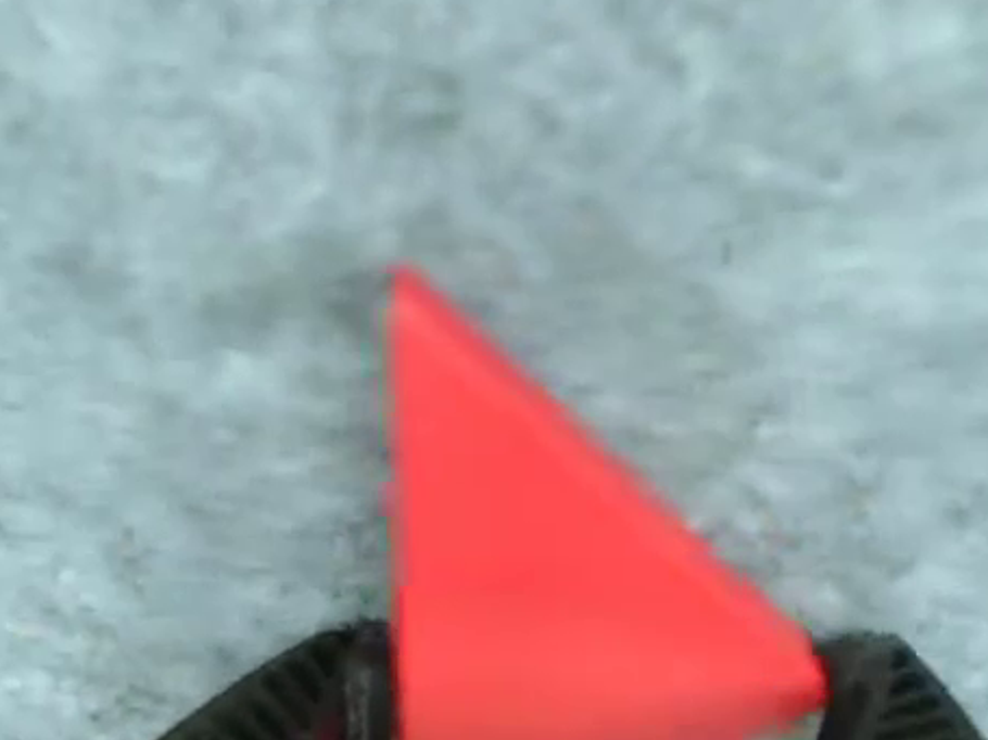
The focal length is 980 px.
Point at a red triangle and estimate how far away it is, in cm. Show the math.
Pixel: (587, 662)
Edges: (398, 602), (756, 593)
Span in pixels = sqrt((756 - 398)**2 + (602 - 593)**2) = 358 px
Actual span ~ 3.8 cm
Distance = focal length * actual span / span in pixels = 980 * 3.8 / 358 = 10.4 cm
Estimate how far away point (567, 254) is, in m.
0.09
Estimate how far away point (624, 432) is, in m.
0.10
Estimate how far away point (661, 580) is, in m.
0.10
